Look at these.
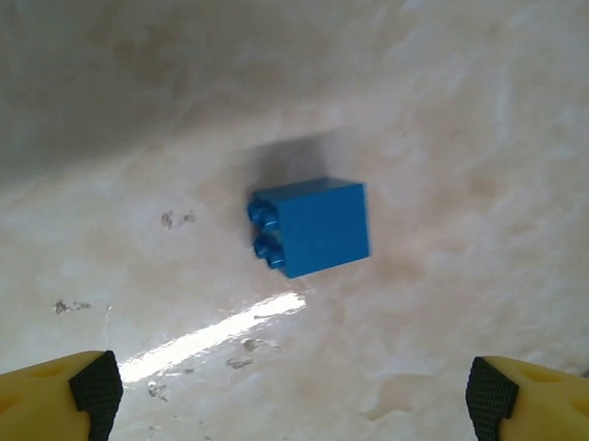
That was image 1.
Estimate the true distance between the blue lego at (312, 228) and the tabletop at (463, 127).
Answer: 11.6 cm
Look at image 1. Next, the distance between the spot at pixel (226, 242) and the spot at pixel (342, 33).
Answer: 10.7 cm
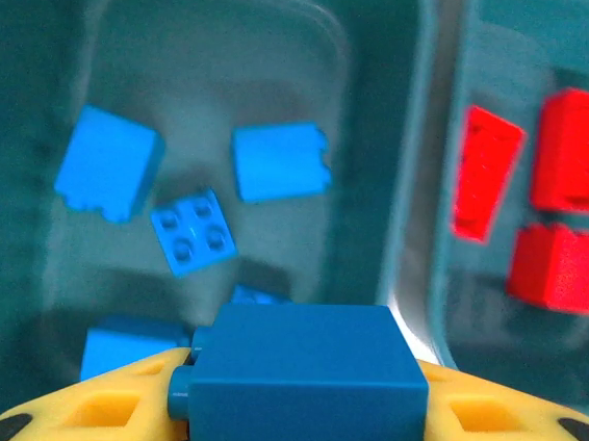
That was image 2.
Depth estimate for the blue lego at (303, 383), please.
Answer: 6.4 cm
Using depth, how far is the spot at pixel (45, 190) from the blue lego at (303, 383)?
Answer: 17.9 cm
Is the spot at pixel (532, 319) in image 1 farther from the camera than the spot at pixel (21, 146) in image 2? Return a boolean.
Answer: true
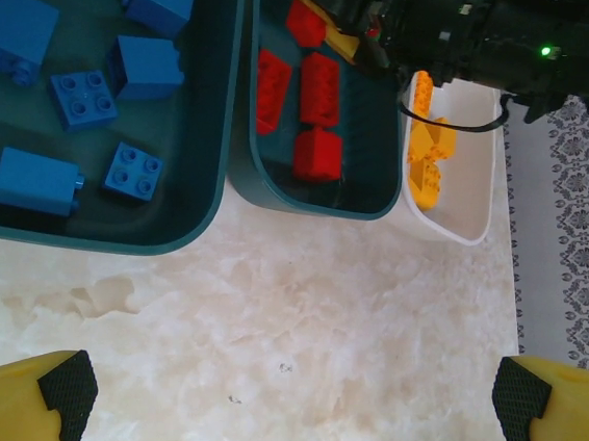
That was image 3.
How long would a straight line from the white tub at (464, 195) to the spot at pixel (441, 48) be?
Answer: 26.3 cm
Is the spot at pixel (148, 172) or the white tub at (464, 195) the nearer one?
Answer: the spot at pixel (148, 172)
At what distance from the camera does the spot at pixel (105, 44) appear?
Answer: 29.0 cm
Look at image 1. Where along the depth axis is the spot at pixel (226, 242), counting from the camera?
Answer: 18.0 cm
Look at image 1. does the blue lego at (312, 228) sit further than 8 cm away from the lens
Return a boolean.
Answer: true
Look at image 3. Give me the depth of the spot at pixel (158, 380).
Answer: 28.7 cm
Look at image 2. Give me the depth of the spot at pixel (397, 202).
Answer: 16.3 cm
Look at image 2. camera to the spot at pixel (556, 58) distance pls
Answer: 24.6 cm
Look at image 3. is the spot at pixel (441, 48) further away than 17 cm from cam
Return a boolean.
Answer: true
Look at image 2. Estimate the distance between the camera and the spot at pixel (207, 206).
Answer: 19.0 cm
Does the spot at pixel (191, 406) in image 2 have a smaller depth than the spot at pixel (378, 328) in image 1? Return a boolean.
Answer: true
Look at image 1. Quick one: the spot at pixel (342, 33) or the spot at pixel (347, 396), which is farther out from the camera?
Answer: the spot at pixel (347, 396)
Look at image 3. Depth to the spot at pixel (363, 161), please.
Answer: 40.6 cm
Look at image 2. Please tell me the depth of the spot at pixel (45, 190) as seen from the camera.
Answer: 19.1 cm
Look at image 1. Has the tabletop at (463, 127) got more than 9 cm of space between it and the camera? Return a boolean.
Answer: true
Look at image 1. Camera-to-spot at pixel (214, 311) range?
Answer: 18.4 cm
